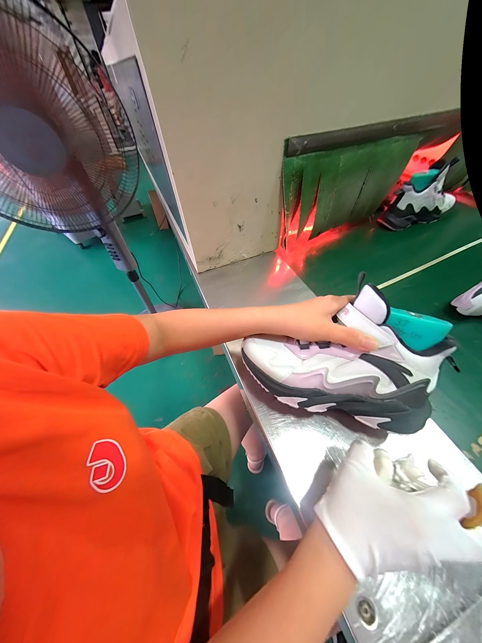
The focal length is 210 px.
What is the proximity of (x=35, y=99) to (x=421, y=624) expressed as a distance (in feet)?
4.038

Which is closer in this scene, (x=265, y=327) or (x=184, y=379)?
(x=265, y=327)

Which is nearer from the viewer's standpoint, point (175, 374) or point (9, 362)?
point (9, 362)

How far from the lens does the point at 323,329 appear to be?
0.837 ft

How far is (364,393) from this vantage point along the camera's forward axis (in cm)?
25.5

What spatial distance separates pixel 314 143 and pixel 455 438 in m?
0.578

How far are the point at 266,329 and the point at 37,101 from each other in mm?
910

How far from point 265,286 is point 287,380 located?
31.4 centimetres

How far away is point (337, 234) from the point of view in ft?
2.137

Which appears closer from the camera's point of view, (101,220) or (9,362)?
(9,362)

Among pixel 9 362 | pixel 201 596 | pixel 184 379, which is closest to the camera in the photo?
pixel 9 362

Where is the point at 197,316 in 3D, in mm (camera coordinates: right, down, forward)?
(-66, -7, 314)

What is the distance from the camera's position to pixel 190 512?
27.8 centimetres

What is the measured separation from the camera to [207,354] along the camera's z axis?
1237mm

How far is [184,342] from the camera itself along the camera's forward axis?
1.029ft

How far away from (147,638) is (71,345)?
23.9 cm

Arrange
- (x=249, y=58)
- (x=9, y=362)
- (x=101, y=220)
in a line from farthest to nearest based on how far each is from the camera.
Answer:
(x=101, y=220), (x=249, y=58), (x=9, y=362)

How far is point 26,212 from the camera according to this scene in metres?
0.610

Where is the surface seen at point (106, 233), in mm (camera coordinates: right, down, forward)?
(-523, -343, 803)

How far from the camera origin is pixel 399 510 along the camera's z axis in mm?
180

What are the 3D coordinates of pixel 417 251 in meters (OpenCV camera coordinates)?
(0.701, -0.278, 0.820)

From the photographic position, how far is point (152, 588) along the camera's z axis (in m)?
0.178

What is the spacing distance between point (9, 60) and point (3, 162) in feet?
0.753
